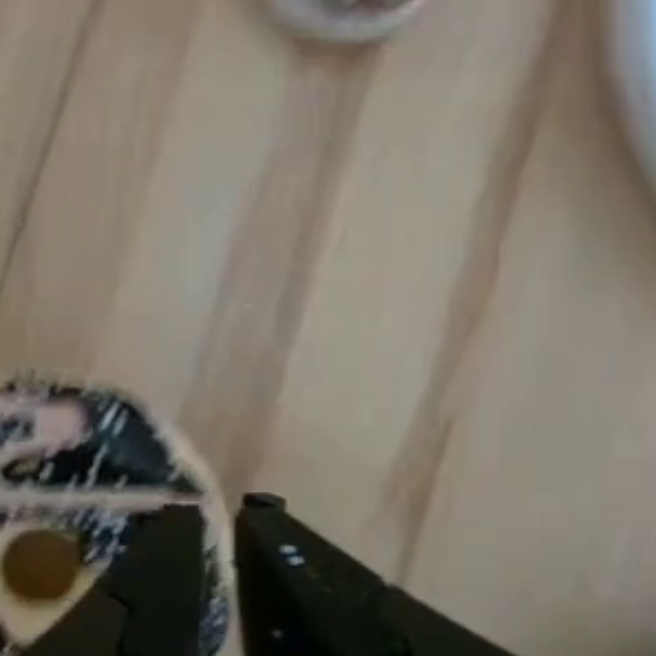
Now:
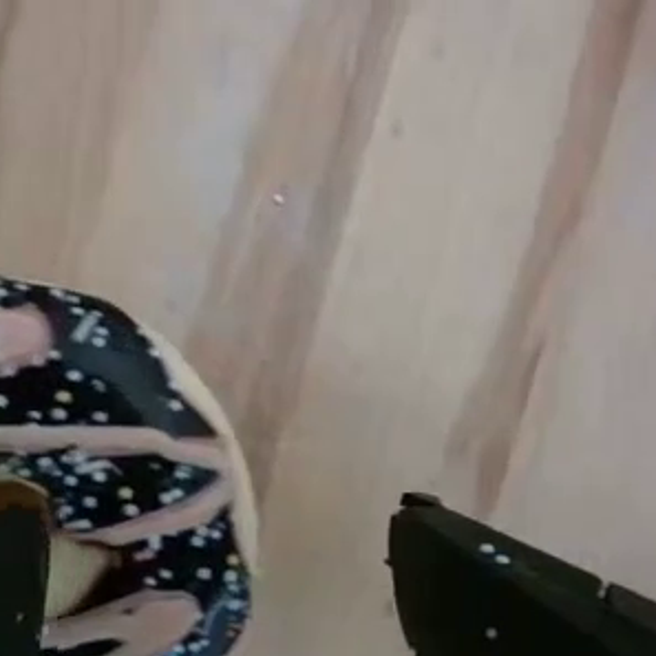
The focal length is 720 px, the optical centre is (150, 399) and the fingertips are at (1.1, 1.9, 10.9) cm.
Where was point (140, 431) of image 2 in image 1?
[147, 496]
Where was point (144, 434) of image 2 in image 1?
[150, 497]
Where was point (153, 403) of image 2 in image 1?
[157, 475]
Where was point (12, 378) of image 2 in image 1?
[53, 459]
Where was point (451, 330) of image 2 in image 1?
[382, 409]
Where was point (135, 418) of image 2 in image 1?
[144, 486]
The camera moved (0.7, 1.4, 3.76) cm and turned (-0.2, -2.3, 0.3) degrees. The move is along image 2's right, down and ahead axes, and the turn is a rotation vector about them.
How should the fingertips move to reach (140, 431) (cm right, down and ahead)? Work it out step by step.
In image 1: (147, 496)
Lens distortion: small
Without the rotation = (147, 496) rotated by (0.2, 2.3, -0.3) degrees = (176, 493)
Shift in y = 493 − 431 = 62 px
Pixels from centre = 493 − 399 = 94 px
Depth = (focal length × move down − pixels from centre × move ahead) ÷ shift = (720 × 1.4 − 94 × 3.76) ÷ 62 = (1008 − 353.44) ÷ 62 = 654.56 ÷ 62 = 10.6 cm
Right of the camera = (x − centre x) × depth ÷ focal length = (140 − 150) × 10.6 ÷ 720 = -0.1 cm
Down from the camera = (y − centre y) × depth ÷ focal length = (431 − 399) × 10.6 ÷ 720 = 0.5 cm
Offset = (right, down, depth) − fingertips = (-0.1, 0.5, 10.6) − (1.1, 1.9, 10.9) = (-1.2, -1.4, -0.3) cm
Would closing now pinch that exact spot? maybe
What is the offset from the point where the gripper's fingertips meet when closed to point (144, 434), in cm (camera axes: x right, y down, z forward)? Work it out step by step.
In image 1: (150, 497)
Lens distortion: small
Without the rotation = (150, 497) rotated by (0.2, 2.3, -0.3) degrees = (179, 494)
Shift in y = 494 − 434 = 60 px
Pixels from centre = 494 − 399 = 95 px
Depth = (focal length × move down − pixels from centre × move ahead) ÷ shift = (720 × 1.4 − 95 × 3.76) ÷ 60 = (1008 − 357.2) ÷ 60 = 650.8 ÷ 60 = 10.8 cm
Right of the camera = (x − centre x) × depth ÷ focal length = (144 − 150) × 10.8 ÷ 720 = -0.1 cm
Down from the camera = (y − centre y) × depth ÷ focal length = (434 − 399) × 10.8 ÷ 720 = 0.5 cm
Offset = (right, down, depth) − fingertips = (-0.1, 0.5, 10.8) − (1.1, 1.9, 10.9) = (-1.2, -1.4, -0.1) cm
Would closing now pinch that exact spot? maybe
